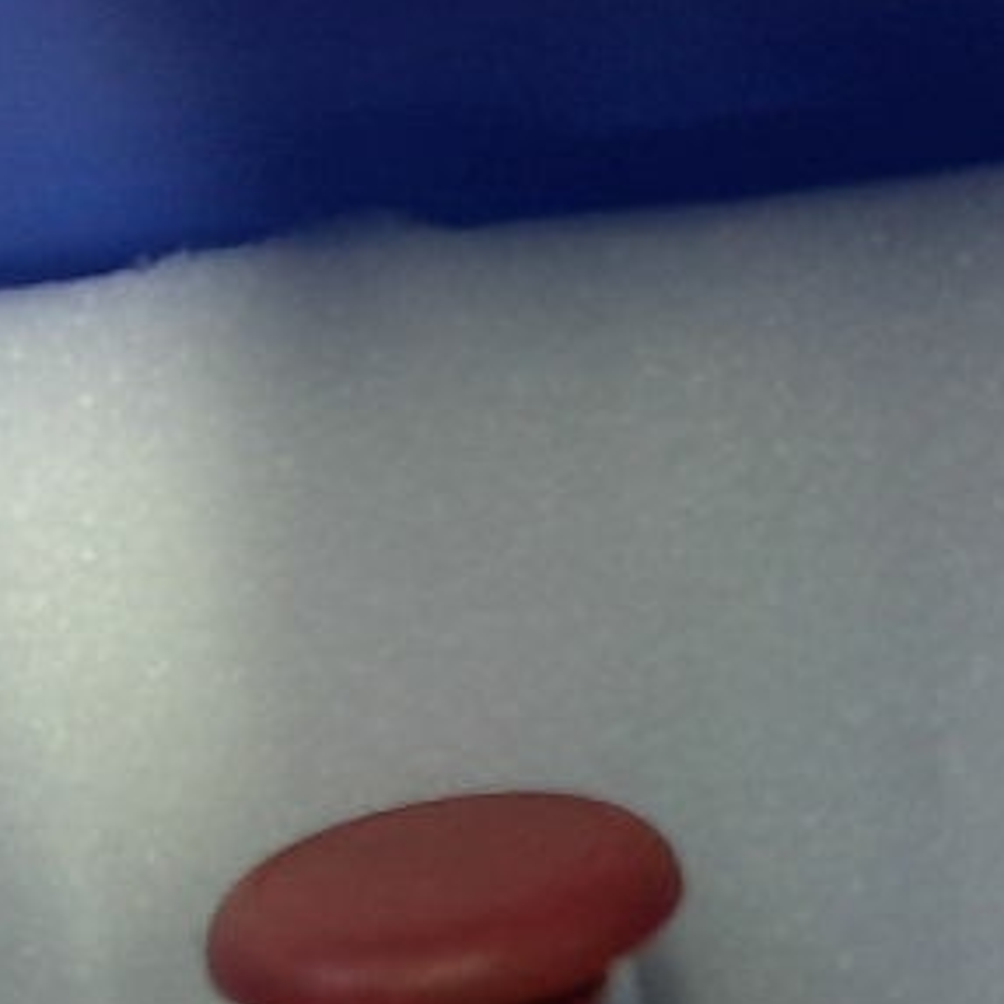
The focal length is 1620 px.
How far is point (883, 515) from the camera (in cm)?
14.6
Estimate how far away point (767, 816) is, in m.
0.150
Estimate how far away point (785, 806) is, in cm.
15.0
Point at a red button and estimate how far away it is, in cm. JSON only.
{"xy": [425, 932], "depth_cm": 11.9}
